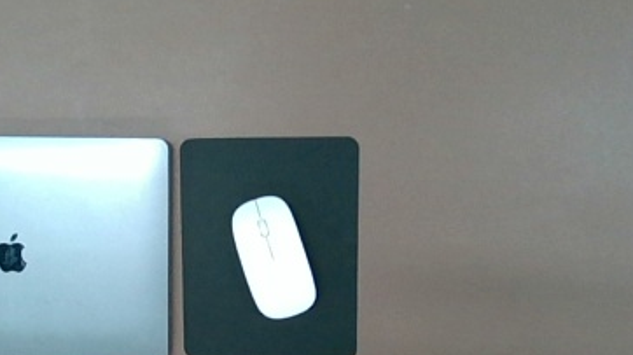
Would shifting the silver laptop a little to the right in the picture bring it closer to the white mouse there? -> yes
After flipping this image so left swaps with right, is the silver laptop on the left or right? -> right
Along a one-metre shelf, which could you line up fewer of, end to end: the white mouse or the silver laptop? -> the silver laptop
Along a one-metre shelf, which could you line up more of, end to end: the silver laptop or the white mouse? -> the white mouse
